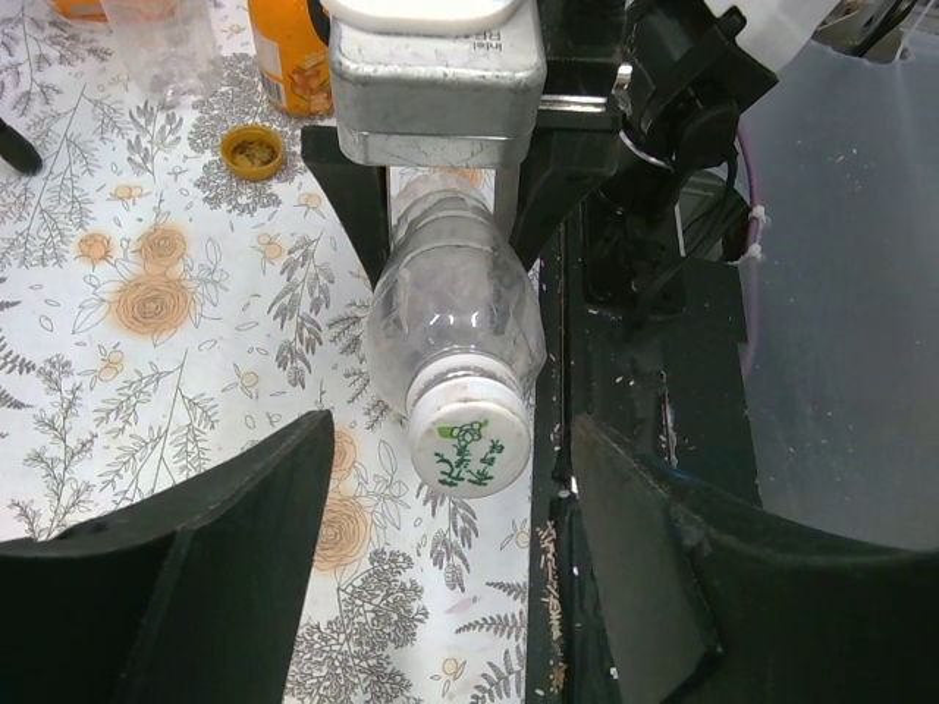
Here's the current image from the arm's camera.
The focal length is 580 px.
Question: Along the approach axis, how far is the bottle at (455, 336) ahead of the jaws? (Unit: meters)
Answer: 0.024

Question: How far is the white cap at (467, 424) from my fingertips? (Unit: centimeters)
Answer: 1.6

